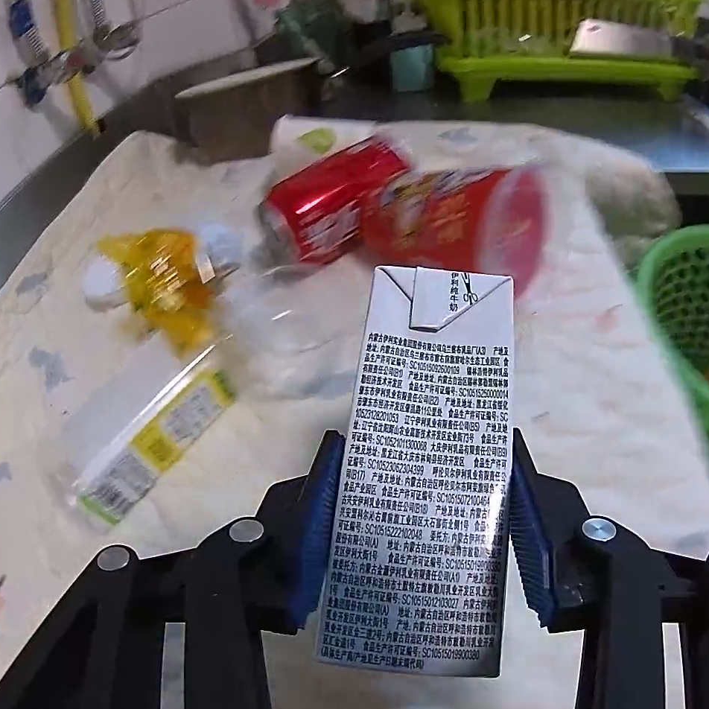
**Question:** As the camera sees it, on which side, right or left, is the yellow wrapper free to be touched without a sideways swipe also catching the red cup?
**Answer:** Left

**Question:** Suppose a tracker confused the two and placed the red cup at the yellow wrapper's location. In the image, is its error toward the left or right?
**Answer:** Left

